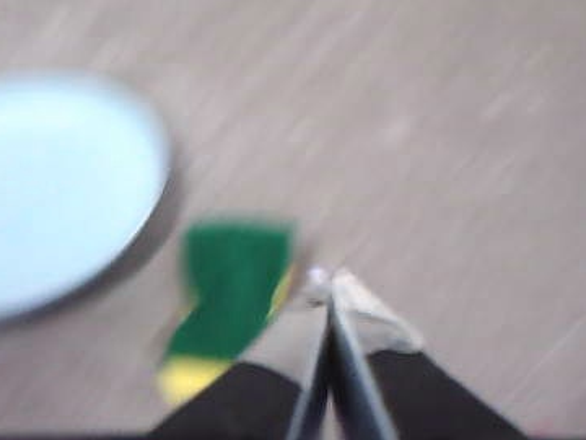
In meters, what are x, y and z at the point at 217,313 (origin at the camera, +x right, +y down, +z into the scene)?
(-0.042, 0.052, 0.417)

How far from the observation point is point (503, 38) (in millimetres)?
648

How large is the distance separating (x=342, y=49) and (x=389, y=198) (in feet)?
0.584

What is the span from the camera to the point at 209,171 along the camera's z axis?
53.1 centimetres

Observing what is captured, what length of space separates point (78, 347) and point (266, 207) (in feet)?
0.492

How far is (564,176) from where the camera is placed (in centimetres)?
53.3

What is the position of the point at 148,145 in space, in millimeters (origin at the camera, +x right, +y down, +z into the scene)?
(-101, -52, 516)

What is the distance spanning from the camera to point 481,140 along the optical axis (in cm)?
55.8

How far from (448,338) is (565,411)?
0.075 metres

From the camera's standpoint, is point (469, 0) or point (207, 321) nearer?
point (207, 321)

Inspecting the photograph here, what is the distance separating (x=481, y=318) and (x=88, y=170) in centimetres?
28.4

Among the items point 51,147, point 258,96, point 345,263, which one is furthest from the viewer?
point 258,96

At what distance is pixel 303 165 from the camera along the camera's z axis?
21.18 inches

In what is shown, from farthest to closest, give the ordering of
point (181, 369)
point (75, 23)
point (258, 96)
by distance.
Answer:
point (75, 23) → point (258, 96) → point (181, 369)

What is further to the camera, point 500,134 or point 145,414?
point 500,134

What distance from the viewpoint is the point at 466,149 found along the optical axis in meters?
0.551

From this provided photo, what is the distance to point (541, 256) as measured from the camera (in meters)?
0.484

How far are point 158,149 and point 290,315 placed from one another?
0.413 metres

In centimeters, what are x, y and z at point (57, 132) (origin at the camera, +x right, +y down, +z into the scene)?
(-17.2, -6.4, 54.5)

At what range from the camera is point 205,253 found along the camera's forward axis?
0.441 meters

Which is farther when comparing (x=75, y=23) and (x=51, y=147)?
(x=75, y=23)

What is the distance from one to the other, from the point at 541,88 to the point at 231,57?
0.264 metres

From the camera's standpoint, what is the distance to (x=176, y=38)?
0.638 metres
